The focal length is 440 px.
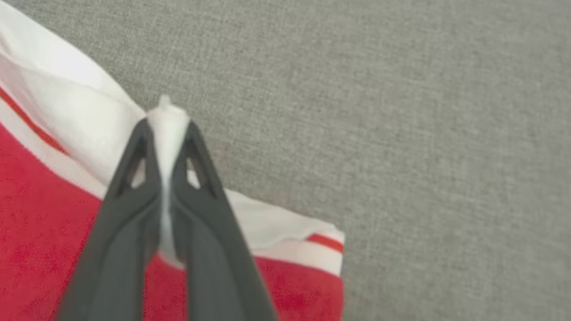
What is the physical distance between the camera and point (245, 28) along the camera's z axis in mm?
192

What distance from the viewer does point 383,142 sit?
0.617 ft

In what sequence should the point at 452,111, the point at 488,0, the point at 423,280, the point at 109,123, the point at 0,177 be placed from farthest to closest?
the point at 488,0 > the point at 452,111 > the point at 423,280 > the point at 0,177 > the point at 109,123

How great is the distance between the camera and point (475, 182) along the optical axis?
19.1 centimetres

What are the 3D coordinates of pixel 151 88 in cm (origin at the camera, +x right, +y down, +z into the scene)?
(-5.4, -2.9, 17.2)

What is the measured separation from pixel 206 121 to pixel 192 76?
2.1 cm

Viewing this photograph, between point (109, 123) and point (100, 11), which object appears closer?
point (109, 123)

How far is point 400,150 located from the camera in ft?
0.619

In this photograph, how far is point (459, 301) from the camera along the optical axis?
176mm

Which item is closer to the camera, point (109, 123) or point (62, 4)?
point (109, 123)

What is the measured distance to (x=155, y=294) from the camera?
0.146 m

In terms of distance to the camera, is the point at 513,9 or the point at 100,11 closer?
the point at 100,11

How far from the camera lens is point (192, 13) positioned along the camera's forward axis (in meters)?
0.189

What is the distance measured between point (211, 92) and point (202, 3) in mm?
46

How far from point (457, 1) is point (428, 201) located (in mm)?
101

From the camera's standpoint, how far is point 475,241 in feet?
0.604

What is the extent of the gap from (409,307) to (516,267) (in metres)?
0.043

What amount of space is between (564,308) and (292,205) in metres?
0.100

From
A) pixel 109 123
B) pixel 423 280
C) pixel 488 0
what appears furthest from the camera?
pixel 488 0

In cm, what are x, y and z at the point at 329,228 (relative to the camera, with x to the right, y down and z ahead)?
(1.4, 2.3, 16.3)

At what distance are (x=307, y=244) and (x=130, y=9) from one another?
0.124 meters

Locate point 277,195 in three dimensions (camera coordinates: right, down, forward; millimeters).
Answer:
(-4, 13, 172)

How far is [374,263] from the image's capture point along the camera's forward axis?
17.3 cm
